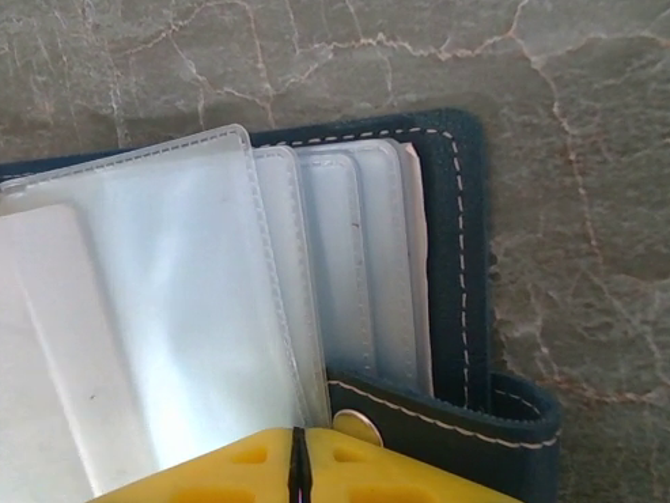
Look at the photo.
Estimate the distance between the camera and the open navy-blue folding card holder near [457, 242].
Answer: 82mm
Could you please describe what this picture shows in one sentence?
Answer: A yellow gripper is positioned over an open dark blue card holder with clear plastic sleeves, lying on a grey, veined stone-look surface.
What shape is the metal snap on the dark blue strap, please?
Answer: Round, like a disc
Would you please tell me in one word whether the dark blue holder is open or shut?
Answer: Open
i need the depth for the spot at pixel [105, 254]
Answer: 101mm
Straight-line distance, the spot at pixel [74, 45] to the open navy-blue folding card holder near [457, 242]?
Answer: 87mm
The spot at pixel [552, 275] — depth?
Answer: 81mm
